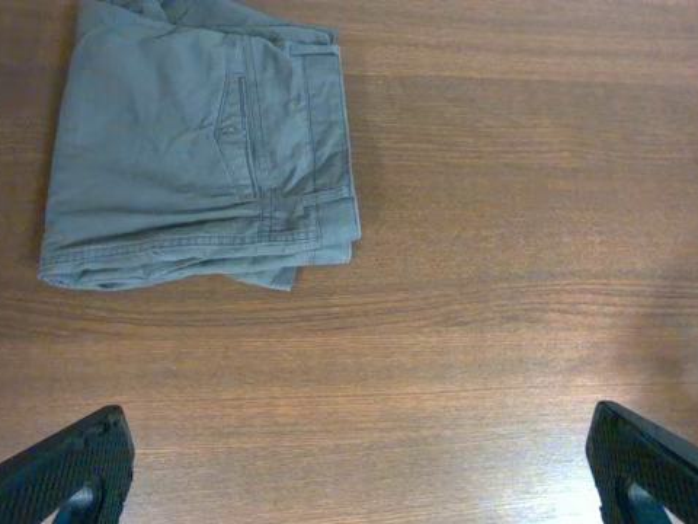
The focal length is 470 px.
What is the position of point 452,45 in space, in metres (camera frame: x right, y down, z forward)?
(0.119, -0.247, 0.534)

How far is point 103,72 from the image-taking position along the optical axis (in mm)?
457

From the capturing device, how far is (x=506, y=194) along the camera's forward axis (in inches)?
19.56

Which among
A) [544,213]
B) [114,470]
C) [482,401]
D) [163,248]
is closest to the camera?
[114,470]

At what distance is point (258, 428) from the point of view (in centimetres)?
42.5

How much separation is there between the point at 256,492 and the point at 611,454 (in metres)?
0.389

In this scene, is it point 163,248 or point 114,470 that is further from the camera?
point 163,248

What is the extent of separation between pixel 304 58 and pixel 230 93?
80 mm

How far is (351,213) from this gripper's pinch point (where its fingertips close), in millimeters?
337

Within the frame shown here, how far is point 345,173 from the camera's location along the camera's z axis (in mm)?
435

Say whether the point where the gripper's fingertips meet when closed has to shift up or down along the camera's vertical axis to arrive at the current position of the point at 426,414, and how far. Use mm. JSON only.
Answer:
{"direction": "down", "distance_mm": 108}

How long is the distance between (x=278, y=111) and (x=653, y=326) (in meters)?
0.440

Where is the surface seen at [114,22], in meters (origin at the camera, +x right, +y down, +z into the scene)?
(-0.230, -0.235, 0.467)

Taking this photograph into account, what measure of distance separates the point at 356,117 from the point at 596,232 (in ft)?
0.934

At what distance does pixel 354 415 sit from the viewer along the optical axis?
0.434 metres

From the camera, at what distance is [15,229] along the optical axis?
0.450m

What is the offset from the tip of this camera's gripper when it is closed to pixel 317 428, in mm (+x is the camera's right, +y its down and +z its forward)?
(-30, 117, 334)

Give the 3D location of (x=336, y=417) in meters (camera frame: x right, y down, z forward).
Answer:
(-0.011, 0.142, 0.432)

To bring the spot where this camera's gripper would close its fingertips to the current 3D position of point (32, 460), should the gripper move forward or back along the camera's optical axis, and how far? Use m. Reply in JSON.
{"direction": "back", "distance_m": 0.023}

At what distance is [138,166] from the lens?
440 millimetres

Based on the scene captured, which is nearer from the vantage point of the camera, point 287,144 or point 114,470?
point 114,470

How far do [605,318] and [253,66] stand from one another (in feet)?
1.432

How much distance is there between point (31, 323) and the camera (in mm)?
431

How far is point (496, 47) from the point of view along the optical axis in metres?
0.538

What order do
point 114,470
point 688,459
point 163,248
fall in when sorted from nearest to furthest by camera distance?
1. point 688,459
2. point 114,470
3. point 163,248

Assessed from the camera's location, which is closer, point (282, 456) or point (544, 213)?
point (282, 456)

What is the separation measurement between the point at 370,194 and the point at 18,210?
1.107 feet
